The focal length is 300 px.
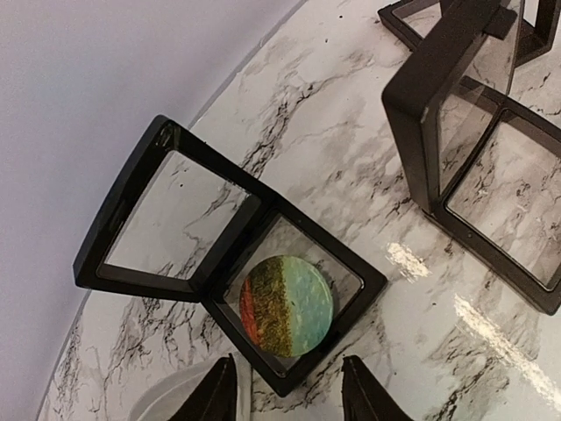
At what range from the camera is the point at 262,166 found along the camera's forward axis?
0.165 m

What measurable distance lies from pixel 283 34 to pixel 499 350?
0.231 meters

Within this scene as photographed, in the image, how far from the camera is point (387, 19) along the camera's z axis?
14.2cm

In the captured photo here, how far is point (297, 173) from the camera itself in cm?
15.2

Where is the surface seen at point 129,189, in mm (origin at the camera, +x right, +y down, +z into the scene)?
(-51, -9, 87)

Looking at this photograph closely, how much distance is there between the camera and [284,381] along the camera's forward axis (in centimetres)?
11.6

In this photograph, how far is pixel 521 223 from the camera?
0.095 metres

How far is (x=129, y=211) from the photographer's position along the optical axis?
0.297ft

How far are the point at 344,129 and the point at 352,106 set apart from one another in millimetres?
14

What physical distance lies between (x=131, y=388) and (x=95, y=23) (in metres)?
0.252

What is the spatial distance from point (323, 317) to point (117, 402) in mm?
190

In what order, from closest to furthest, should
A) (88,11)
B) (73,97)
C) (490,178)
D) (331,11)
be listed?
1. (490,178)
2. (88,11)
3. (73,97)
4. (331,11)

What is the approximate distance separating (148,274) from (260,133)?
10.2 cm

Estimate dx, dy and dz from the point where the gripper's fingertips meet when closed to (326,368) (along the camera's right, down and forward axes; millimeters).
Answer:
(17, 14, 25)

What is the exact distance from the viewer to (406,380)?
10.1 cm

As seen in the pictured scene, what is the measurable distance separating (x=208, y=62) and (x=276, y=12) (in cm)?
7.2

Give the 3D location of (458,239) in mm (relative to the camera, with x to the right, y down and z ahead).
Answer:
(67, 9, 101)

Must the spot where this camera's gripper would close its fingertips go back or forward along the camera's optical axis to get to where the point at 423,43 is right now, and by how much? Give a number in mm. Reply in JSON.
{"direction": "back", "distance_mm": 42}

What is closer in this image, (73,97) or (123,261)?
(73,97)

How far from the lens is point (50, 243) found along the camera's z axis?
0.197 metres

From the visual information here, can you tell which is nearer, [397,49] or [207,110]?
[397,49]

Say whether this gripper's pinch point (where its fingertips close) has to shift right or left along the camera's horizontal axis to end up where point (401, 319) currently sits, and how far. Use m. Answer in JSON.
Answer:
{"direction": "right", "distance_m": 0.046}

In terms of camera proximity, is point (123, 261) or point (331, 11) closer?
point (331, 11)

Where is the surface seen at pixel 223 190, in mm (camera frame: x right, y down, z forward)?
(-38, -15, 173)

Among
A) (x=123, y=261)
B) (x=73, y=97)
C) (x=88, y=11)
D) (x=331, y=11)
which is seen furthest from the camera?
(x=123, y=261)

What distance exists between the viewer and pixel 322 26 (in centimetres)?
17.6

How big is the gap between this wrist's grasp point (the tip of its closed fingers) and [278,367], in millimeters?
31
